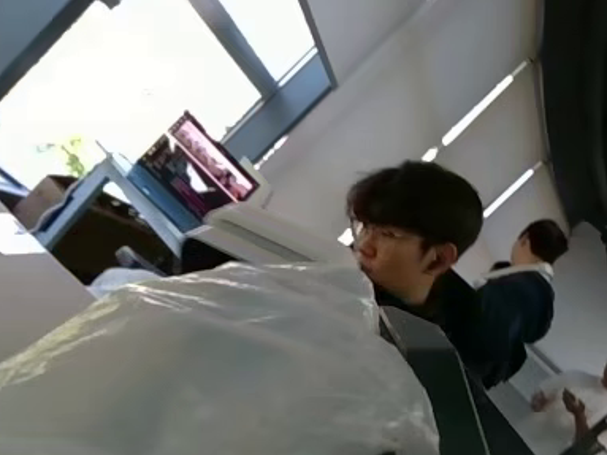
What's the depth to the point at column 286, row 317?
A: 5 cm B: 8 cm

B

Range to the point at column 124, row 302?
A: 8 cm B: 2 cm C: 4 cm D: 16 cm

A

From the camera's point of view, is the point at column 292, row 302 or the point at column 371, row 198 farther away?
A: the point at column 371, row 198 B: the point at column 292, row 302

A

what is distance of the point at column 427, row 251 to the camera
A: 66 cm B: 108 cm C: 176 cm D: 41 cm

B

